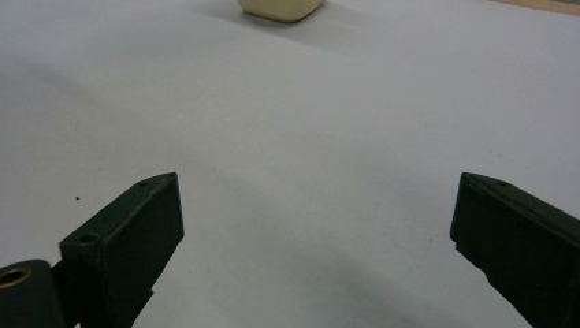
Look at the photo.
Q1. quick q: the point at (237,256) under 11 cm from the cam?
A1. No

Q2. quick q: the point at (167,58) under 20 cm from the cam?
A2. No

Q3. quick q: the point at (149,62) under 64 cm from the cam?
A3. Yes

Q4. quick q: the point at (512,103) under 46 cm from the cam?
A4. Yes

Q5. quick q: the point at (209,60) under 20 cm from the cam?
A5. No

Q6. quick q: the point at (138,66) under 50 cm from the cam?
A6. Yes

